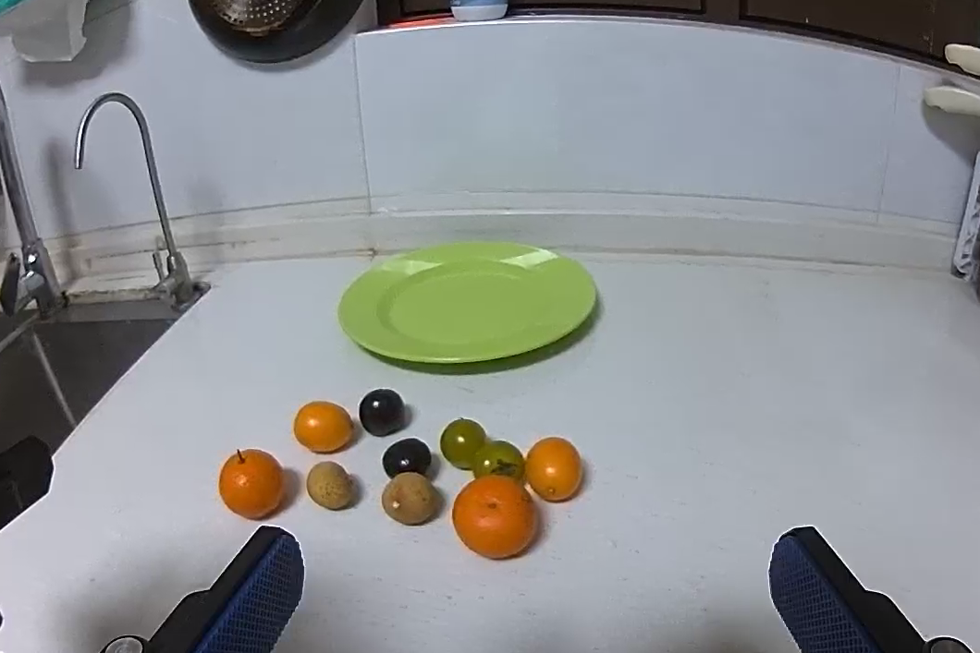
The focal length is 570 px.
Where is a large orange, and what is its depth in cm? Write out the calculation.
Pixel: (494, 515)
Opposite edges: (452, 517), (536, 517)
Size in the image = 536 - 452 = 84 px
Actual size ~ 4.0 cm
Depth = focal length * actual size / size in the image = 570 * 4.0 / 84 = 27.1 cm
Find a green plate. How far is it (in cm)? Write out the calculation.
Pixel: (459, 303)
Opposite edges: (340, 302), (594, 302)
Size in the image = 594 - 340 = 254 px
Actual size ~ 21.5 cm
Depth = focal length * actual size / size in the image = 570 * 21.5 / 254 = 48.2 cm
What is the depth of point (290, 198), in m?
0.59
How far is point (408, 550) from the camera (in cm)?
27.4
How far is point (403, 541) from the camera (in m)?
0.28
